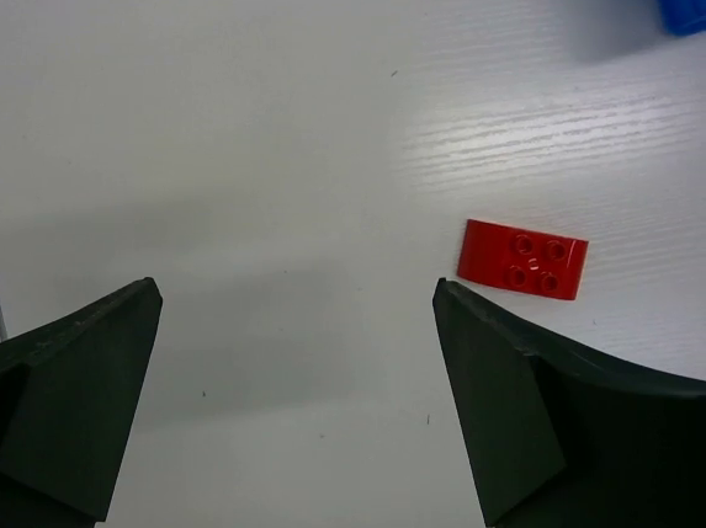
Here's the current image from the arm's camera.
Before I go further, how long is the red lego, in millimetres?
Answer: about 61mm
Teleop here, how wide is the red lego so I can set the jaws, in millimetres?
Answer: about 32mm
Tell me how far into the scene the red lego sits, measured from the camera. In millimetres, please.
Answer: about 249mm
